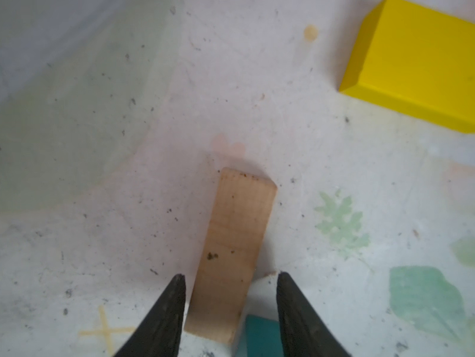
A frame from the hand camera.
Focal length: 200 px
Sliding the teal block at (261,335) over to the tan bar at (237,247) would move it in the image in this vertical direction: up.
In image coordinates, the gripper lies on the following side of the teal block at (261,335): left.
